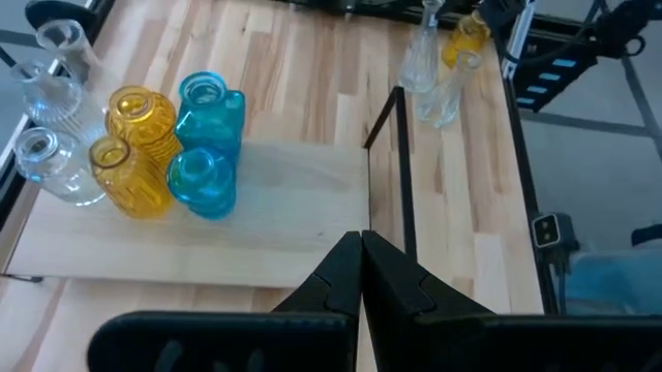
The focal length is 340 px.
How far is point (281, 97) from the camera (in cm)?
55.4
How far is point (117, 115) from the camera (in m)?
0.341
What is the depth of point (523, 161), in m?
0.572
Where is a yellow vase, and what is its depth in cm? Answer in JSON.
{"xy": [129, 177], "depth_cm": 32.8}
